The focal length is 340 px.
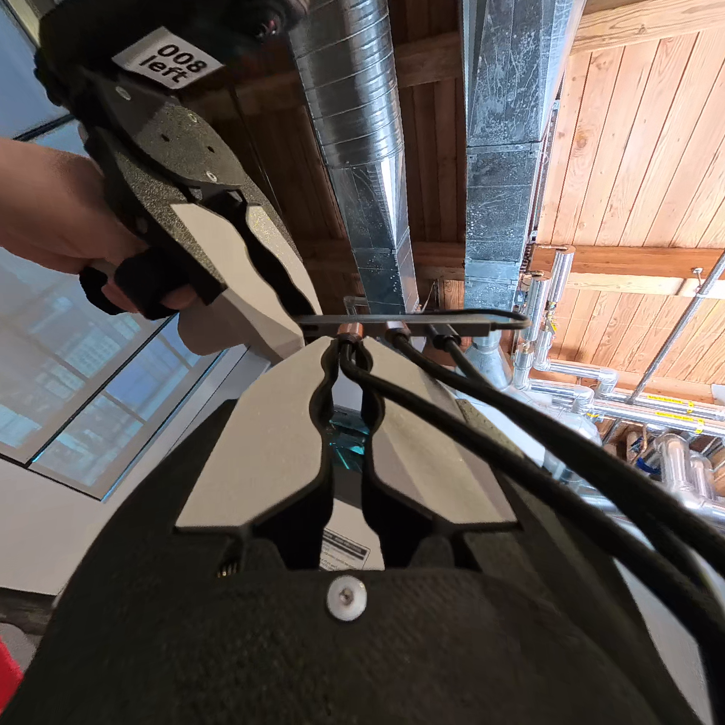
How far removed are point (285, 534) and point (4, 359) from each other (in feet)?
10.507

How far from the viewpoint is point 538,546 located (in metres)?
0.062

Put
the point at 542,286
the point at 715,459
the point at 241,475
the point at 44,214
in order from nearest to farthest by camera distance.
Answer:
the point at 241,475 → the point at 44,214 → the point at 542,286 → the point at 715,459

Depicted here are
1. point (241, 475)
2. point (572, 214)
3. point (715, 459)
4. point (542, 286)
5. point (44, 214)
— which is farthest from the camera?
point (715, 459)

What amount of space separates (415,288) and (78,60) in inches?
101.29

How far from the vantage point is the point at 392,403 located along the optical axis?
3.71 inches

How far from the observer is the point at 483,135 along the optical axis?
5.115ft

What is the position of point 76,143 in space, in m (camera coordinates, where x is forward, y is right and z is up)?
(2.335, -2.018, 1.540)

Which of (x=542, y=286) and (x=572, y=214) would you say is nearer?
(x=542, y=286)

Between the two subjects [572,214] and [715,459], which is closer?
[572,214]

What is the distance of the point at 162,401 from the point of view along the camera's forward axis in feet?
10.880

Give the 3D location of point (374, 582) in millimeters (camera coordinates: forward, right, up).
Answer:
(52, 2, -33)

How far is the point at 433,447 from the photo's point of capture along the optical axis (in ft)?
0.266

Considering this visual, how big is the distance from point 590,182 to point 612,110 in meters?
0.364

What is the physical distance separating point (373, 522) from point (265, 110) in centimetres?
276.3

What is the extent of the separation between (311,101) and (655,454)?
3.713m

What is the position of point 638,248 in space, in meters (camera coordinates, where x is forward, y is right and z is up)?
(2.238, 1.750, 0.721)

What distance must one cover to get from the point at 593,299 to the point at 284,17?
308.3cm

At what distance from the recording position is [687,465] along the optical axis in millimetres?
2696

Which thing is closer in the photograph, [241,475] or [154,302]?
[241,475]

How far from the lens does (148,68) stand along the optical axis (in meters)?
0.145

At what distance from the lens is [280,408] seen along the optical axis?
9.1 cm

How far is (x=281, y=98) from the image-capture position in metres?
2.096
